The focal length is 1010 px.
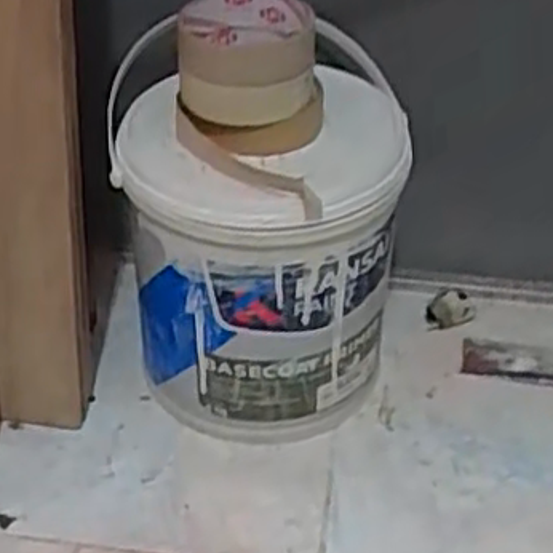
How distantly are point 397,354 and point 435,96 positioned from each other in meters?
0.189

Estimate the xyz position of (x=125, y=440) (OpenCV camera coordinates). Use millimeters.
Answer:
(-105, 113, 690)

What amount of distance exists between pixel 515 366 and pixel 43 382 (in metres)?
0.332

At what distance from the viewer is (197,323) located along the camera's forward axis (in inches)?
24.68

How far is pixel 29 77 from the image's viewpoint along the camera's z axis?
0.524 metres

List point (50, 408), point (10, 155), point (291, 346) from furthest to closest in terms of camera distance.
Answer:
point (50, 408) → point (291, 346) → point (10, 155)

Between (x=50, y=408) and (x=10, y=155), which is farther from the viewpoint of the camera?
(x=50, y=408)

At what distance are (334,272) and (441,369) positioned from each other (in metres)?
0.181

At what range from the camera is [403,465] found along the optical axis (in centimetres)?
67.1

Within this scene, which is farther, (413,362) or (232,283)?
(413,362)

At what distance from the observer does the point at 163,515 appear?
2.108 ft

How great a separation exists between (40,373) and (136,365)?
10.0cm

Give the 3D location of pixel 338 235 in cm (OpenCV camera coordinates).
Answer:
(3.5, -2.3, 58.1)

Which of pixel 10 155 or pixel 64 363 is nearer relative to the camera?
pixel 10 155

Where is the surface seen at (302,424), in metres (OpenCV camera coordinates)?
(0.018, 0.100, 0.681)

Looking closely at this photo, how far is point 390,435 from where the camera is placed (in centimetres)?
69.3

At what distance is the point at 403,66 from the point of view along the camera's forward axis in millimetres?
706

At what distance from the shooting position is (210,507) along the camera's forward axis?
0.648m

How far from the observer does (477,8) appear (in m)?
0.679

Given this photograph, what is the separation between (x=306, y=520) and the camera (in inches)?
25.20

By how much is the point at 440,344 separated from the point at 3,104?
0.378 m

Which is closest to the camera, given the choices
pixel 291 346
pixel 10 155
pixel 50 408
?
pixel 10 155

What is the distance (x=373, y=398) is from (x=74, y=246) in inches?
9.30
